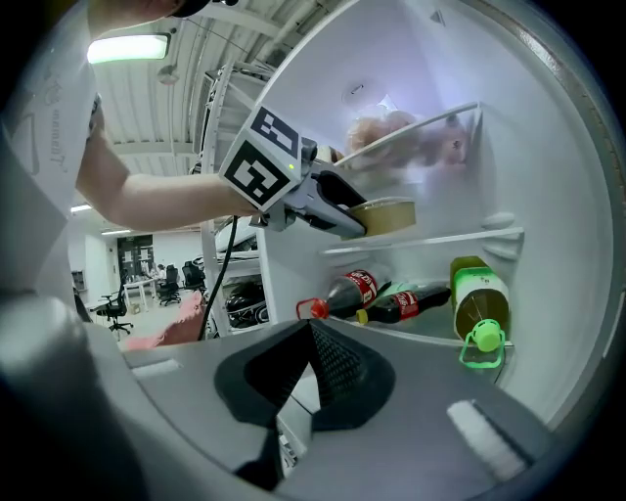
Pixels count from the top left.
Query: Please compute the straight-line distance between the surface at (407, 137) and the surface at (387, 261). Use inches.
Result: Approximately 15.8 in.
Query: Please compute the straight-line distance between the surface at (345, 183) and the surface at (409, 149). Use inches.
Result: Approximately 7.7 in.
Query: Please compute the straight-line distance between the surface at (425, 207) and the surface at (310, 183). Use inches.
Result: Approximately 16.8 in.
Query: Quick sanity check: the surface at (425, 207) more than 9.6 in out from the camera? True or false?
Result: True
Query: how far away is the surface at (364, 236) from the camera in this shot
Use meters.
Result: 0.203 m from the camera.
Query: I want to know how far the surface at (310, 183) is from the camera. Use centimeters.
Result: That's 17.6 cm.
